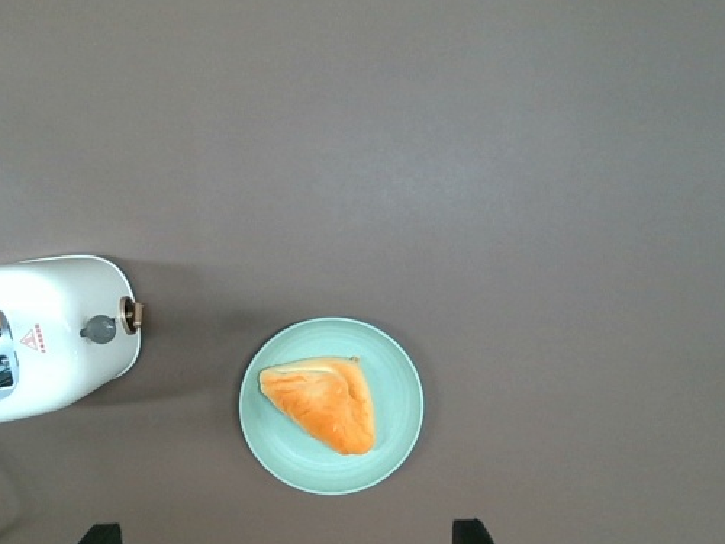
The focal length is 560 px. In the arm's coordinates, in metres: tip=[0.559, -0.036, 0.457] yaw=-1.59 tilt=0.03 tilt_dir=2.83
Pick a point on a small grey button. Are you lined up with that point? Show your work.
Small grey button: at (96, 330)
Spot straight below the gripper: (324, 307)
Gap right in the picture ≈ -0.190 m
Gap up in the picture ≈ 0.002 m
Picture right, in the arm's axes = (cos(yaw), sin(yaw)) = (cos(-1.59), sin(-1.59)) = (-0.019, -1.000)
Picture up, in the arm's axes = (-sin(yaw), cos(yaw)) = (1.000, -0.019)
Move = gap right · picture right + gap up · picture up = -0.190 · (-0.019, -1.000) + 0.002 · (1.000, -0.019) = (0.006, 0.190) m
Goal = tip + move = (0.559, -0.036) + (0.006, 0.190) = (0.565, 0.154) m
Distance to move = √(0.006² + 0.190²) = 0.190 m
Lined up (within 0.02 m)? 0.190 ≥ 0.02, so no
